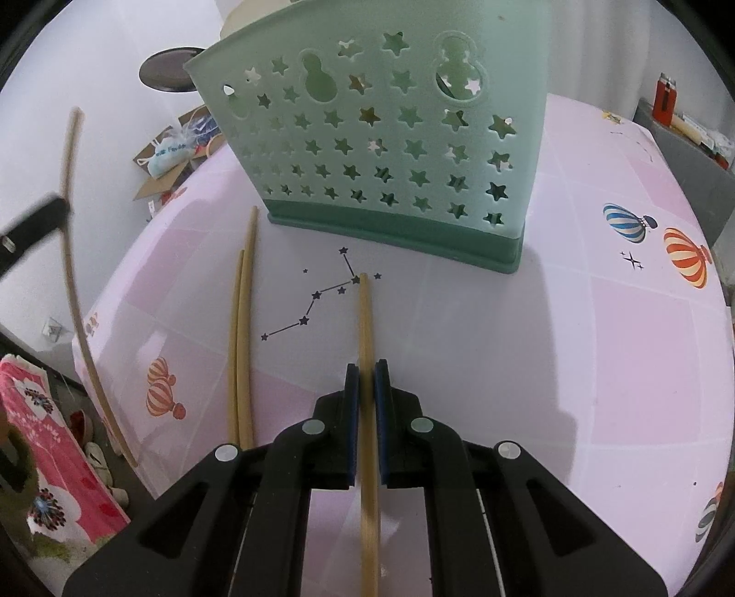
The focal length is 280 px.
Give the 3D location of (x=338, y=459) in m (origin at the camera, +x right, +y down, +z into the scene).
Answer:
(-0.007, 0.043, 0.068)

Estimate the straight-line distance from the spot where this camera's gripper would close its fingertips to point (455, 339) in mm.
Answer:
47

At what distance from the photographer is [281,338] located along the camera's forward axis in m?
0.153

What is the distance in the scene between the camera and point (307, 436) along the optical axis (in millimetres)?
72

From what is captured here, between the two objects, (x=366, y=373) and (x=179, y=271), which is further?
(x=179, y=271)

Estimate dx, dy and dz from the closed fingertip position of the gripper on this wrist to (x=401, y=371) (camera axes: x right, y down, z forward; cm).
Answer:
(1.6, -0.4, 0.1)

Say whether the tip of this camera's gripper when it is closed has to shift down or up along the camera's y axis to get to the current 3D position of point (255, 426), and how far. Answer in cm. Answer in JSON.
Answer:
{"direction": "down", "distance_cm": 2.8}

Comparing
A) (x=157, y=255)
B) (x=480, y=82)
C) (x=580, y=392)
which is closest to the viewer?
(x=480, y=82)

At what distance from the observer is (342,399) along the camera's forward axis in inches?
3.70

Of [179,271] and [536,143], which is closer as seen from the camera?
[536,143]

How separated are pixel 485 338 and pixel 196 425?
16.9 centimetres

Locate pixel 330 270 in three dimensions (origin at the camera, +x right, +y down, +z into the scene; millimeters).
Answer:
(-21, -20, 171)

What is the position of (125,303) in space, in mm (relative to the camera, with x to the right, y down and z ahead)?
(-252, 1, 217)

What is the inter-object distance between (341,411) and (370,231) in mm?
116

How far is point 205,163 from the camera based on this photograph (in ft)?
1.128

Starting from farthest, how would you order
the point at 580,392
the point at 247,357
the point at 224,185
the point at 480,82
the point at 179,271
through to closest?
the point at 224,185 > the point at 179,271 > the point at 247,357 > the point at 580,392 > the point at 480,82

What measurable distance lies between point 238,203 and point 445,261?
20.0 centimetres

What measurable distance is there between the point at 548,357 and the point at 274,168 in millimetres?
189

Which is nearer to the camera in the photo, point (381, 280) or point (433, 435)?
point (433, 435)

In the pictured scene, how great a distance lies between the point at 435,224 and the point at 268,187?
12.0 cm

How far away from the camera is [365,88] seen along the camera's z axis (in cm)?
9.0

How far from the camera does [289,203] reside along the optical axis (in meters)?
0.183

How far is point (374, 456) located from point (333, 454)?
0.047m

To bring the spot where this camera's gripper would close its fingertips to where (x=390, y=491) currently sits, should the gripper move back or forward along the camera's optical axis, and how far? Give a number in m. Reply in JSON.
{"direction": "back", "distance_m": 0.028}

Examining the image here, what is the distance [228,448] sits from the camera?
65 millimetres

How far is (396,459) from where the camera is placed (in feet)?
0.226

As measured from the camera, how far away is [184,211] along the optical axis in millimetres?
271
